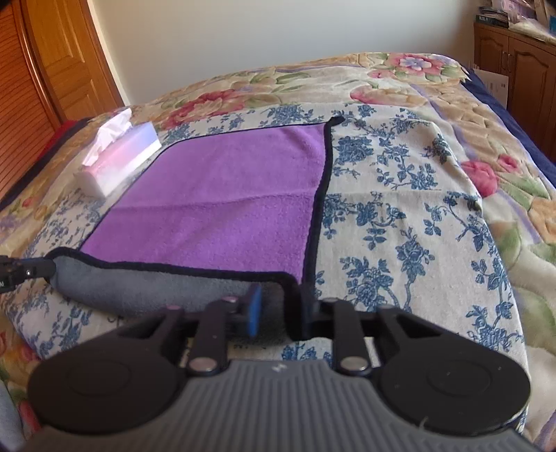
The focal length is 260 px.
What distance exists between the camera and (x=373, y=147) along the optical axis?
0.28 meters

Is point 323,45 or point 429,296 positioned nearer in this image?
point 429,296

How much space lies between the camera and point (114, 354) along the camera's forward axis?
5.2 cm

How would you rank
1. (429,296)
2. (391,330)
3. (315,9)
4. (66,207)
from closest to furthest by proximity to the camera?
(391,330) < (429,296) < (66,207) < (315,9)

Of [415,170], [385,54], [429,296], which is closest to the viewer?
[429,296]

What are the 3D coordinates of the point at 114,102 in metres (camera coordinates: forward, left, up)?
(1.457, 1.233, 0.939)

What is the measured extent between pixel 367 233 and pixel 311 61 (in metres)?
0.70

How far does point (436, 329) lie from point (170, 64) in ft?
6.19

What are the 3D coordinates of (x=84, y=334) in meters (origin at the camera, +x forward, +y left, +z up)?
(0.166, 0.176, -0.095)

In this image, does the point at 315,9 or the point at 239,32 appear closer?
the point at 315,9

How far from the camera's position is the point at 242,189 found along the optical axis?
26.0 cm

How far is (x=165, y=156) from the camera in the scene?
0.37 metres

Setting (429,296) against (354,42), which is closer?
(429,296)

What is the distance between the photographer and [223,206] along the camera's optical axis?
240 mm

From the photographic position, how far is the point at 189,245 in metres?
0.21

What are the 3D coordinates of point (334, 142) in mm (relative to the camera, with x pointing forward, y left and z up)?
(307, -69, 107)

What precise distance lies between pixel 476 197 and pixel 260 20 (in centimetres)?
150.8

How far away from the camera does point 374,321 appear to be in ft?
0.27

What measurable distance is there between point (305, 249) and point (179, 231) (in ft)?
0.40

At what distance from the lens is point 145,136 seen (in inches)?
15.14

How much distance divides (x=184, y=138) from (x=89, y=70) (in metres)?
1.64

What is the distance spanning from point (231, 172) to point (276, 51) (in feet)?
4.50

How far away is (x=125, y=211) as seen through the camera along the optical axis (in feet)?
0.92
